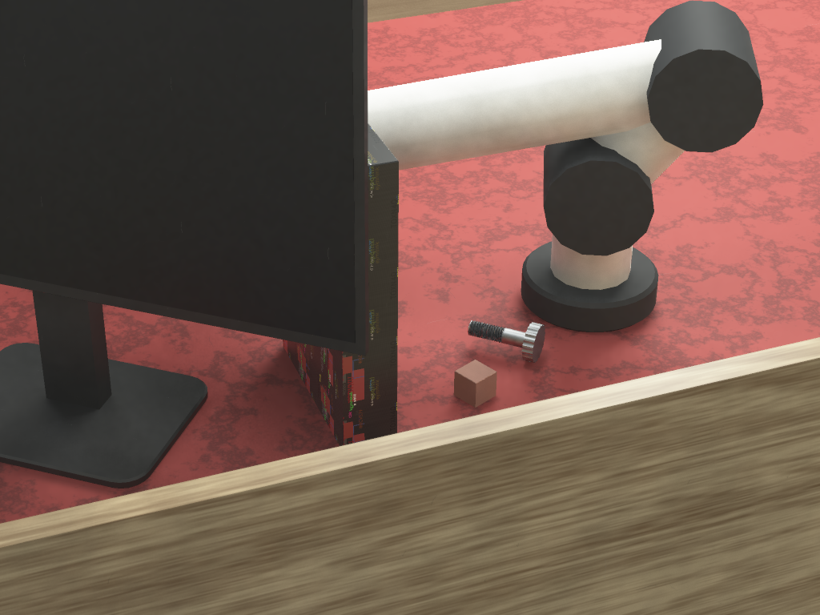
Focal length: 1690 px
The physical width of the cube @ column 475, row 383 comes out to 0.05 meters.
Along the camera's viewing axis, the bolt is 1.65 meters out.
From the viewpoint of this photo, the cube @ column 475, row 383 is 1.58 meters away.
